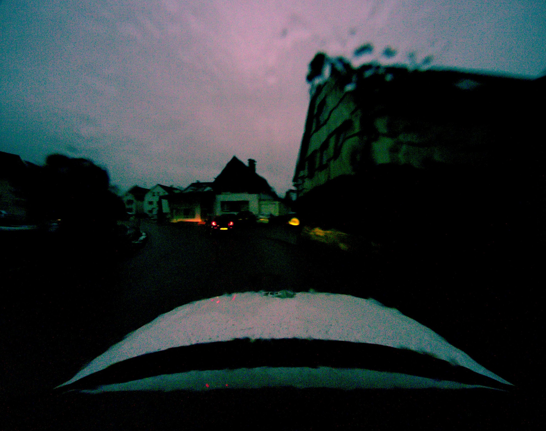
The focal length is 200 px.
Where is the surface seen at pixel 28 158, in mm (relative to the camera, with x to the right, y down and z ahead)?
(-8945, -2000, 7368)

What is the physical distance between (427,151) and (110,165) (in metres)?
12.5

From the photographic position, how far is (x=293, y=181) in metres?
27.6

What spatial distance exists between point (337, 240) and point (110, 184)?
10.0m

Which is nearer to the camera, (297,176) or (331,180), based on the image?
(331,180)

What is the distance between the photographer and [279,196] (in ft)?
94.0

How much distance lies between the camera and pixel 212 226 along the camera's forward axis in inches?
591

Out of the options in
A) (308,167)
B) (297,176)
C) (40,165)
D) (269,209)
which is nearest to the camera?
(40,165)

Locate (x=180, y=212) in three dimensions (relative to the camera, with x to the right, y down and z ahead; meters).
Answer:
(-15.98, -0.37, 34.05)

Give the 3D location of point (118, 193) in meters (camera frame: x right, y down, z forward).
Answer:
(-7.28, -0.94, 9.36)

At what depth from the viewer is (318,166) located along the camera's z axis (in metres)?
10.7

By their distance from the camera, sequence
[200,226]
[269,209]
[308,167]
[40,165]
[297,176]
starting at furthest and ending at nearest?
1. [200,226]
2. [269,209]
3. [297,176]
4. [308,167]
5. [40,165]

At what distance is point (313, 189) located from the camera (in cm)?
1158

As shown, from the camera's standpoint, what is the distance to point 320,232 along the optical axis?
10182mm

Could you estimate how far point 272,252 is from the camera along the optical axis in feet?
27.3

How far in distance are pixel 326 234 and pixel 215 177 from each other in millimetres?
23946

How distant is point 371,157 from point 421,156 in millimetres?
1678

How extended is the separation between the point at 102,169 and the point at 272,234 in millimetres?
10009

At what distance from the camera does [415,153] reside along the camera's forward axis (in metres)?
6.68

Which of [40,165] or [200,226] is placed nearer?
[40,165]

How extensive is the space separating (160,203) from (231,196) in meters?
16.6

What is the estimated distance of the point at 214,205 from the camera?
99.8ft

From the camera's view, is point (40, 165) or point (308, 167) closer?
point (40, 165)
